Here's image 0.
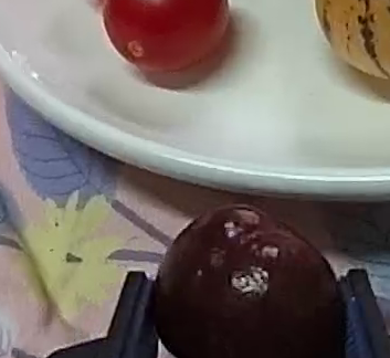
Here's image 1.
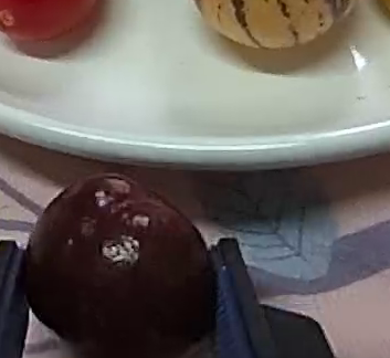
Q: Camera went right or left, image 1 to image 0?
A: Left.
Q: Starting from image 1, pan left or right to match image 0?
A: Left.
